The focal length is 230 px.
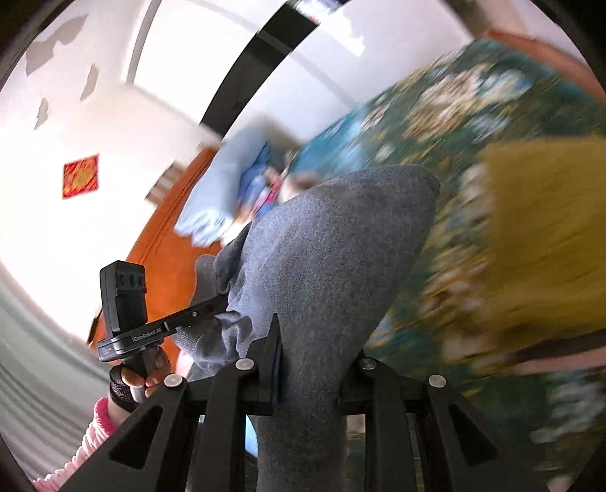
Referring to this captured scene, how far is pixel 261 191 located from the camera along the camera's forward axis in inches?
54.71

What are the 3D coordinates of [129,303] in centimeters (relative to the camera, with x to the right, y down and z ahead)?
(-18.4, 4.7, 19.7)

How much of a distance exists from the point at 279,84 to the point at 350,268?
5.758 feet

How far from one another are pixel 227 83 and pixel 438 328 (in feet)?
6.702

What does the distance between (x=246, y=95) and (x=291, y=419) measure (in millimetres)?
2011

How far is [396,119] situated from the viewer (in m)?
0.724

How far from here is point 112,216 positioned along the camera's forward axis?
50.28 inches

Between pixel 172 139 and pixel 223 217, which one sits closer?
pixel 223 217

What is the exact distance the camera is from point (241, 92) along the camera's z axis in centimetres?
146.3

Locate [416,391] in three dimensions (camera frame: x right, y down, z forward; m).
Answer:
(0.040, 0.046, 0.064)

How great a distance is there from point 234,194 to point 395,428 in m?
1.323

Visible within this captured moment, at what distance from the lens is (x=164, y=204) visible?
4.534ft

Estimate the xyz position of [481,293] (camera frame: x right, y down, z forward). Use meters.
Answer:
(0.265, 0.050, 0.269)

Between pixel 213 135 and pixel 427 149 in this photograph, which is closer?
pixel 427 149

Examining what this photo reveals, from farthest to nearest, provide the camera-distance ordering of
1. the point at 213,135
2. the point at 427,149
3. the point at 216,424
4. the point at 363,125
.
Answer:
the point at 213,135 → the point at 363,125 → the point at 427,149 → the point at 216,424

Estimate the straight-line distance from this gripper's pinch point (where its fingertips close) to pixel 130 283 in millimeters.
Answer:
204

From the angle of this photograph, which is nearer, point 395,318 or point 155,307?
point 395,318

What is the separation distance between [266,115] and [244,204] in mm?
880

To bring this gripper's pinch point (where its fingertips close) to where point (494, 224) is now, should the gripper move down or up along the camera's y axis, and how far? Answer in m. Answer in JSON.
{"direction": "up", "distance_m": 0.095}

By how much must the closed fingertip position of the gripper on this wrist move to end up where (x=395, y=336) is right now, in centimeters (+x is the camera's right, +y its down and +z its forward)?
(15.7, 9.3, 22.7)

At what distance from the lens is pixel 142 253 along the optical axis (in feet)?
3.967

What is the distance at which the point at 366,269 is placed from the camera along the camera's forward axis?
9.6cm

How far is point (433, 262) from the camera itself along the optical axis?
0.365 meters

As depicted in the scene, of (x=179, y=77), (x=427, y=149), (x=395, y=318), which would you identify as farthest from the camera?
(x=179, y=77)

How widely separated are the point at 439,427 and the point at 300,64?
172.7 cm

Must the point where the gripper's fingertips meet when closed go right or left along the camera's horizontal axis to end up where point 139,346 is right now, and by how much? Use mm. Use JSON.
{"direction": "left", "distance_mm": 159}

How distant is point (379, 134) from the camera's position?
30.45 inches
